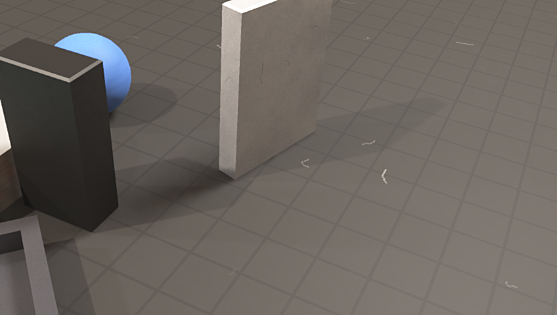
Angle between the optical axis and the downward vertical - 54 degrees
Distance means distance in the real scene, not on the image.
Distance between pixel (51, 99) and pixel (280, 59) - 0.093 m
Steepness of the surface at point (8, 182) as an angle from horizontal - 90 degrees
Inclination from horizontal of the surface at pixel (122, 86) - 90 degrees
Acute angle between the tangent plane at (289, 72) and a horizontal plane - 90 degrees
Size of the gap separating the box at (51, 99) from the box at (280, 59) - 0.047 m
